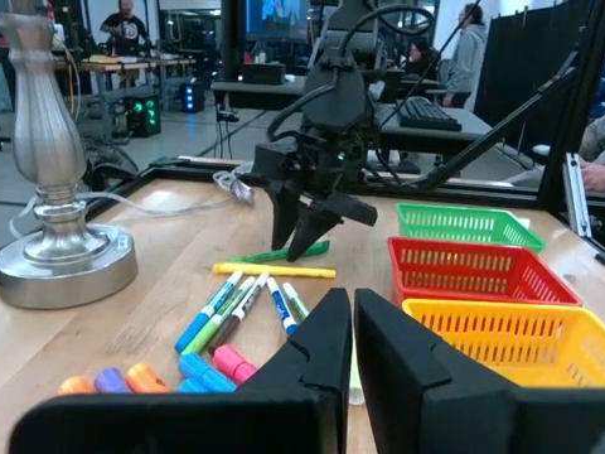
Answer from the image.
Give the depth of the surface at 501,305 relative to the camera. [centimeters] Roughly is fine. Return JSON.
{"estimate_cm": 32}
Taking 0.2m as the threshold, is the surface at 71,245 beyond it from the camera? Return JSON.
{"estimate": true}
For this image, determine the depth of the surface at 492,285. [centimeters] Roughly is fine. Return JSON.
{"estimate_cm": 44}
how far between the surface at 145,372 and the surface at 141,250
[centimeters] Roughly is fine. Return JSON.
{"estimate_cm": 24}
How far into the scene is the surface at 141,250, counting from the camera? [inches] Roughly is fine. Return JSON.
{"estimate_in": 20}
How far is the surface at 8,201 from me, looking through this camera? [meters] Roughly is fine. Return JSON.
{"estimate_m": 2.98}
